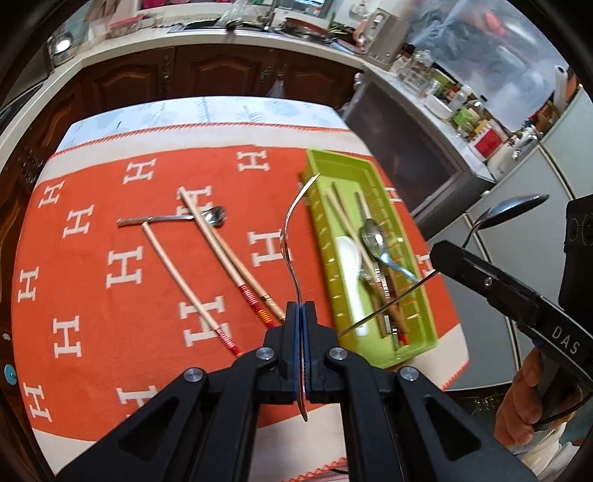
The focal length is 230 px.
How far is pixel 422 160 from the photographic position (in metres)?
0.61

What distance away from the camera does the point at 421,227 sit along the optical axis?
0.70m

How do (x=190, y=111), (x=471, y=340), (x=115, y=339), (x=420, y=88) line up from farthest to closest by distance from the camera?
(x=420, y=88) > (x=471, y=340) > (x=190, y=111) > (x=115, y=339)

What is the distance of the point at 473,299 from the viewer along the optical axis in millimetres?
516

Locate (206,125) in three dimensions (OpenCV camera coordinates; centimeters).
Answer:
(-15.7, -22.5, 33.9)

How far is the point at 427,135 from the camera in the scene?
56.5 centimetres

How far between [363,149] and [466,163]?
0.32 meters

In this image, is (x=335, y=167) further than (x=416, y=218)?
No

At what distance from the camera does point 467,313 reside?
1.744ft

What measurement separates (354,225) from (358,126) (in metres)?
0.73

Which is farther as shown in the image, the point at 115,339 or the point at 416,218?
the point at 416,218

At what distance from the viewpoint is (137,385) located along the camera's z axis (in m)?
0.15

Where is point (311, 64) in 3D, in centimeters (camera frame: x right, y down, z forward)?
(6.2, -72.2, 65.8)

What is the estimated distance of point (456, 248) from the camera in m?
0.11

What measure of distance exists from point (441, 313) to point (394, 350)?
129 millimetres

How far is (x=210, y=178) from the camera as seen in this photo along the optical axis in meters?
0.29

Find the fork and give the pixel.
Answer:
[285, 243]

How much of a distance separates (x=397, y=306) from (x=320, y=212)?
0.521ft
